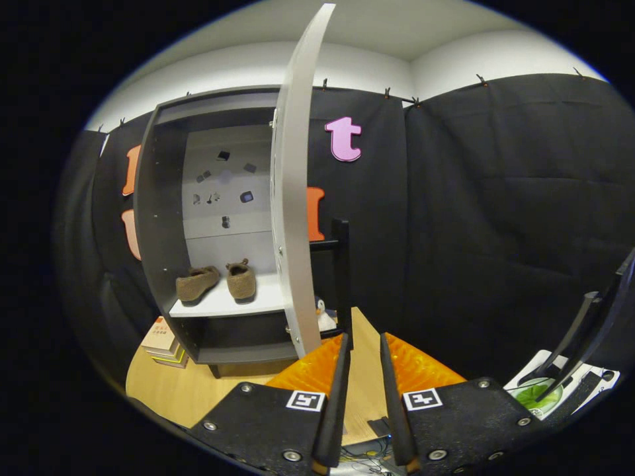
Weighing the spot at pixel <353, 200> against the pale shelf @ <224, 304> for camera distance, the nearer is the pale shelf @ <224, 304>.
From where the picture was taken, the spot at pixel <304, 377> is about 89 mm away.
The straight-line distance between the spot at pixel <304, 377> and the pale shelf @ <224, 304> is 471 mm.
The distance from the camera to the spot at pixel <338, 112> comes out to 891 mm.
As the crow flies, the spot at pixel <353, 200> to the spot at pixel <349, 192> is 47 mm.
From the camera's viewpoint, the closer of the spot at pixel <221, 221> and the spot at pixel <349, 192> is the spot at pixel <221, 221>.
